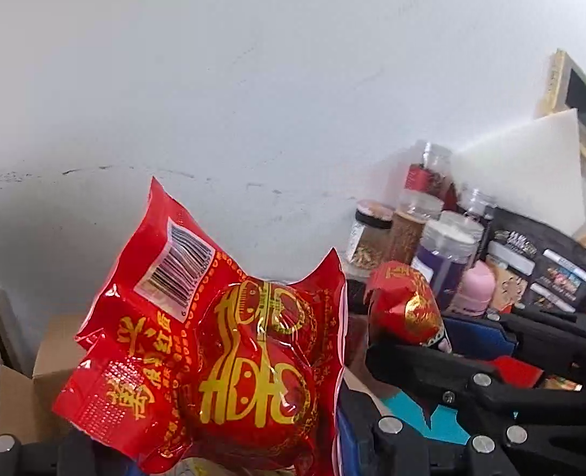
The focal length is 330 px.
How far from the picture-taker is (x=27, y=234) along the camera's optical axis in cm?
46.8

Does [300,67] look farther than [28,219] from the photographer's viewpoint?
No

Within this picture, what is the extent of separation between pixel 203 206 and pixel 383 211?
0.857 feet

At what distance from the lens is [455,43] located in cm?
40.7

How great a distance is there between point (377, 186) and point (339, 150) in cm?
8.0

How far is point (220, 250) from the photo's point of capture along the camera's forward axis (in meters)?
0.117

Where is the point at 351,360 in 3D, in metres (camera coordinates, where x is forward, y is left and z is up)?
(0.415, -0.081, -0.159)

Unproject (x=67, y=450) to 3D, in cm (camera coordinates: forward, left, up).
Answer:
(5.1, 5.0, -4.8)

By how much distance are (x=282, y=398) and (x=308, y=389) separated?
10 millimetres

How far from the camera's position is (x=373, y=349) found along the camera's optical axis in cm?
11.9

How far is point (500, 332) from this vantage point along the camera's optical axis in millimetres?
123

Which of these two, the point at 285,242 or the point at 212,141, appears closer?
the point at 212,141

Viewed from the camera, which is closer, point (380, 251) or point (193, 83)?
point (193, 83)

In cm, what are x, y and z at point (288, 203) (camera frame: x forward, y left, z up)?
(49.1, 0.5, 5.2)

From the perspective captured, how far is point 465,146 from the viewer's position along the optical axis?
46.3 centimetres

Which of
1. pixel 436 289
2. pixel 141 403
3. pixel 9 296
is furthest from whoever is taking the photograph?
pixel 9 296

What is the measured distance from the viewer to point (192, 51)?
396mm

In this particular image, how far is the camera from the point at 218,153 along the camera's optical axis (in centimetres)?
45.6

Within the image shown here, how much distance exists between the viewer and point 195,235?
10.7 cm

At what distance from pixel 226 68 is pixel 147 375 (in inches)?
17.07

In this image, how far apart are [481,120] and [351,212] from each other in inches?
10.75

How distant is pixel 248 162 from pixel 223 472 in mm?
390

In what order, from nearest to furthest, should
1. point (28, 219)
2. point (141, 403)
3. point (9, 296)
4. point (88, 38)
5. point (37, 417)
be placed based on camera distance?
point (141, 403)
point (37, 417)
point (88, 38)
point (28, 219)
point (9, 296)
